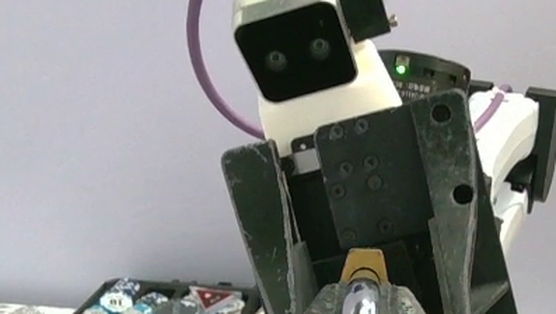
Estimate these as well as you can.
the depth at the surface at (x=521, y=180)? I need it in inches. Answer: 21.8 in.
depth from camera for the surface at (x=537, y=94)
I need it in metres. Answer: 0.531 m.
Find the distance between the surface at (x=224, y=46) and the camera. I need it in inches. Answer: 31.3 in.
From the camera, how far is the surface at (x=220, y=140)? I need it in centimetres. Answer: 83.2 cm.
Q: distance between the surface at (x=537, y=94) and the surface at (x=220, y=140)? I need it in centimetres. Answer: 43.4 cm.
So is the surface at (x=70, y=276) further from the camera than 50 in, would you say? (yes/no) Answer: No.
